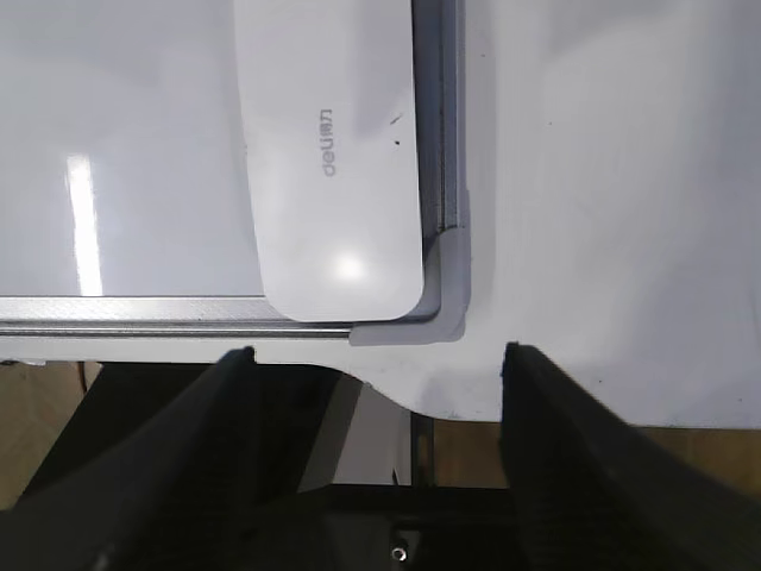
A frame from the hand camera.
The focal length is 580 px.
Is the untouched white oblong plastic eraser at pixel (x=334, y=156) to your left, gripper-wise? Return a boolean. true
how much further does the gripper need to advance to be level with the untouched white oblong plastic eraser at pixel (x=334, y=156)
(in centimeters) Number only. 10
